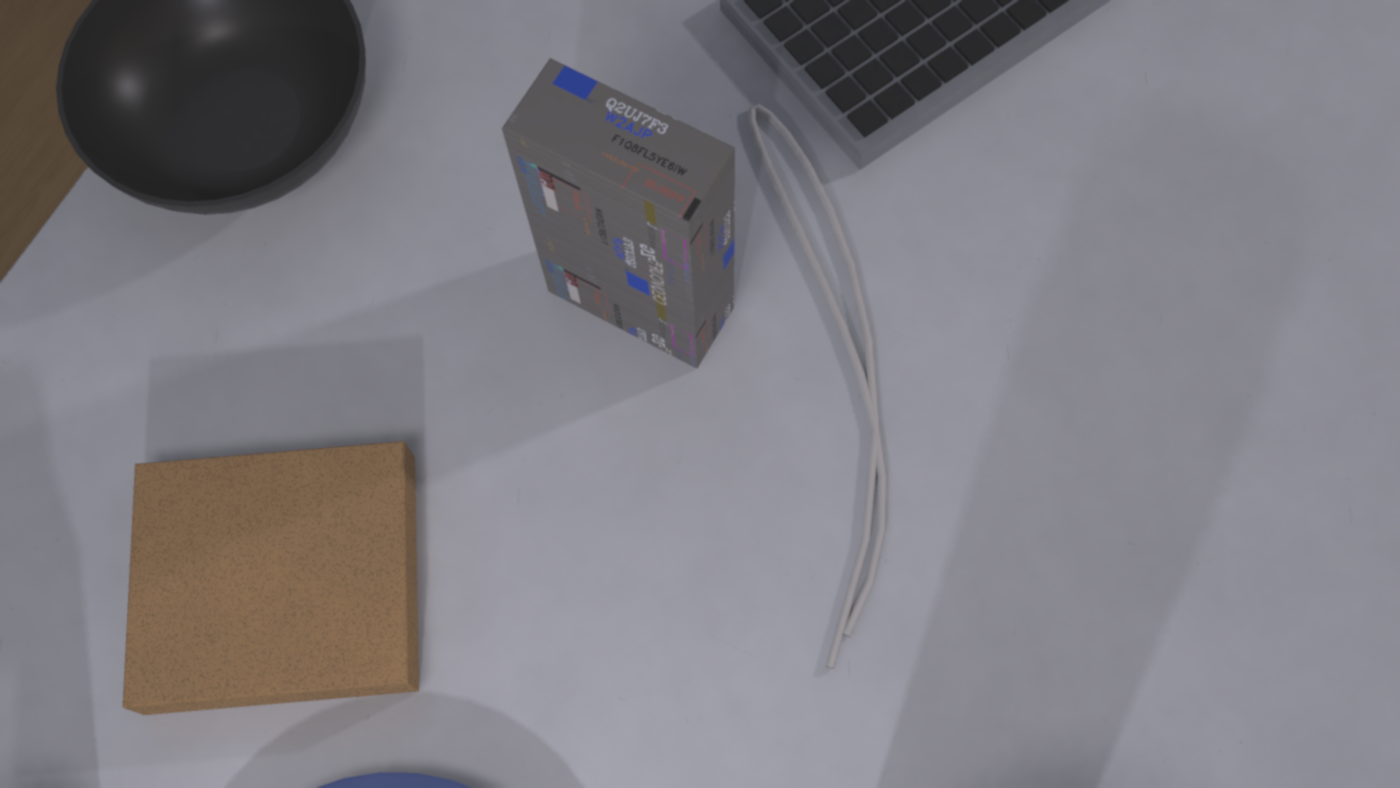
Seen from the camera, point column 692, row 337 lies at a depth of 733 millimetres.
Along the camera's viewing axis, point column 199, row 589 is 709 millimetres out.
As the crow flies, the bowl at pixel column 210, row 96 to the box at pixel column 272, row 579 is 294 millimetres.
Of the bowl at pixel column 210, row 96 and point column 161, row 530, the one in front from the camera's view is point column 161, row 530.
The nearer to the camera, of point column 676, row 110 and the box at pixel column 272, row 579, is the box at pixel column 272, row 579.
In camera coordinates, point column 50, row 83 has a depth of 1706 millimetres.
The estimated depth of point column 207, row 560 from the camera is 714 millimetres.
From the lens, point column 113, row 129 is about 802 millimetres away.
